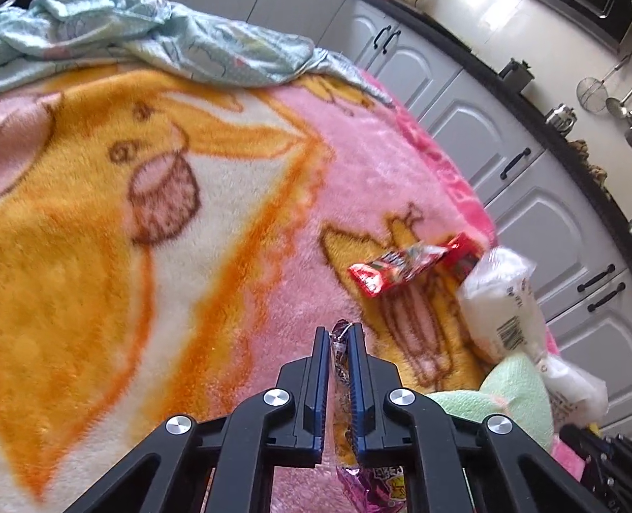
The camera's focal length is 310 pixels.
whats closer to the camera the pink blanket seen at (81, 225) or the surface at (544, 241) pink blanket seen at (81, 225)
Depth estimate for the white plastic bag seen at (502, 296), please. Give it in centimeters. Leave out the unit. 17.9
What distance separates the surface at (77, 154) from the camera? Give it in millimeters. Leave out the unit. 158
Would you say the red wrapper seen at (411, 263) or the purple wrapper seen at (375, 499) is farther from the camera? red wrapper
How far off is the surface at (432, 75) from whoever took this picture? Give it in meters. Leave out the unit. 0.921
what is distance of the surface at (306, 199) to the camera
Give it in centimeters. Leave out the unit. 23.6
